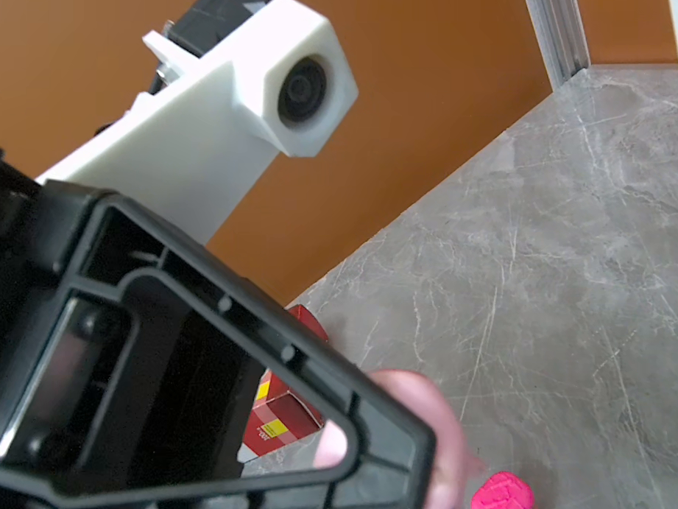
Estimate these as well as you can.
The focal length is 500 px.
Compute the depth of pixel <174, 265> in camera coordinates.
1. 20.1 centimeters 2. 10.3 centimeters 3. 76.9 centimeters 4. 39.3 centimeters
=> 2. 10.3 centimeters
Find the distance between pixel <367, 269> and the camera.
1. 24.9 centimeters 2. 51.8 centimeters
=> 2. 51.8 centimeters
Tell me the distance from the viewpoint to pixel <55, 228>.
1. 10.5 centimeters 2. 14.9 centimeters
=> 1. 10.5 centimeters
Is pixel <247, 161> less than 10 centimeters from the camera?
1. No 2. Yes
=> 1. No
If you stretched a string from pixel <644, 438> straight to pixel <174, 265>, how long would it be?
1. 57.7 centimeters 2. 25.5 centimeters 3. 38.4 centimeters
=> 2. 25.5 centimeters
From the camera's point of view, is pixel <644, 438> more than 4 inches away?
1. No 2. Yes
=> 2. Yes
